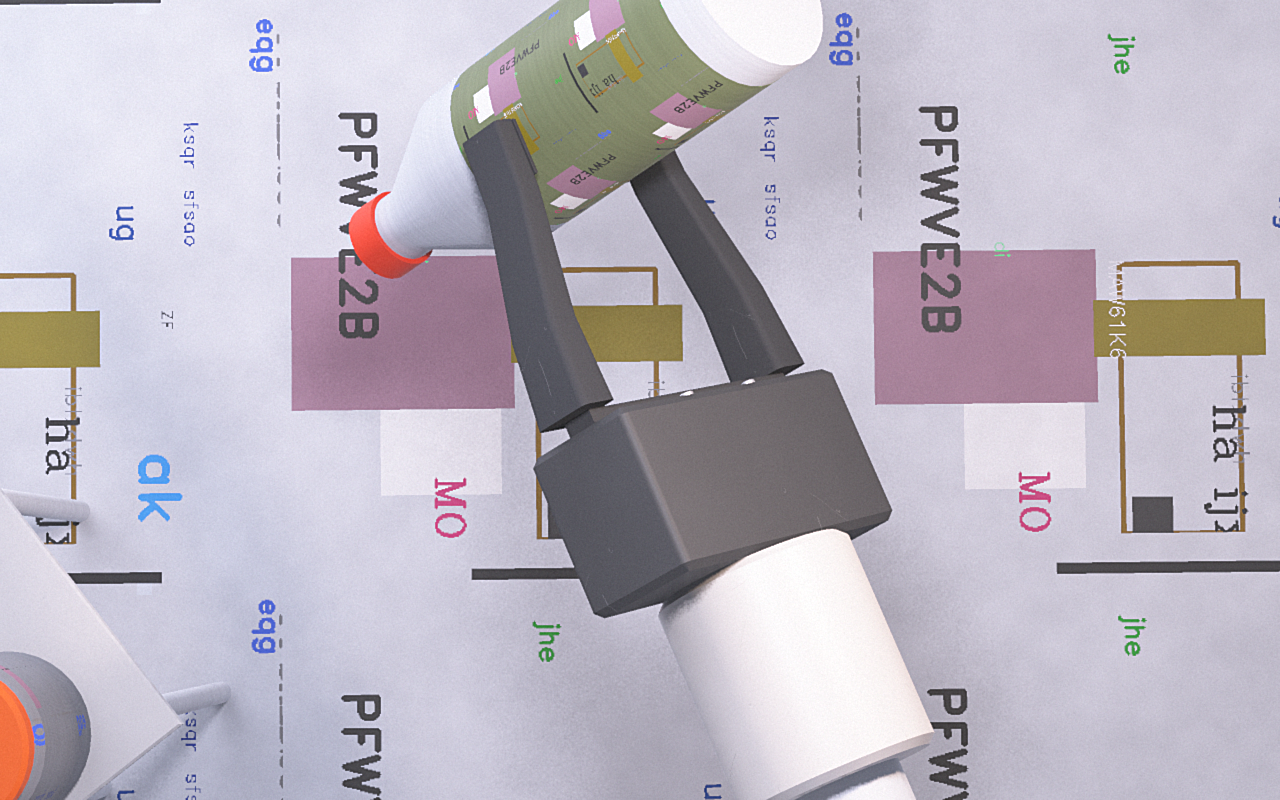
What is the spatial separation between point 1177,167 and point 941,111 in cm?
11.3

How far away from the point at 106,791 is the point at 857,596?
1.733ft

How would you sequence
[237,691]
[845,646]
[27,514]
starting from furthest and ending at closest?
[237,691] > [27,514] > [845,646]

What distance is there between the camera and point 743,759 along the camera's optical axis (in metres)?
1.136

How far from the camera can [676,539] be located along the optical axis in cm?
111.3

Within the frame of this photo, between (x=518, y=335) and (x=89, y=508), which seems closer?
(x=518, y=335)

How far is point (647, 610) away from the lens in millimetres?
1569

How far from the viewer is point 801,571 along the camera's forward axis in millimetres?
1136

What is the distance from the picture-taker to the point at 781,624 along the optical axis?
1.130 m

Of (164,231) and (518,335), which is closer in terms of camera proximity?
(518,335)

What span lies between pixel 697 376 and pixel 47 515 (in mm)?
309

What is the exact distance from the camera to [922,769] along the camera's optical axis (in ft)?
5.135

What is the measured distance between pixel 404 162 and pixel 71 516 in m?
0.379

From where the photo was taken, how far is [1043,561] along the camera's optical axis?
5.152 ft

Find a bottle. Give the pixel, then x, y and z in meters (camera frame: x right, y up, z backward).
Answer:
(580, 110), at (-0.020, 0.099, -1.155)

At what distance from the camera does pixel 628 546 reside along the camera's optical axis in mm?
1126

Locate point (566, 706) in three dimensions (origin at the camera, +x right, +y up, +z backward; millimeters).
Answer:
(-34, -142, -1567)

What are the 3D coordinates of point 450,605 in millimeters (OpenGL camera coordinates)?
(-88, -95, -1570)
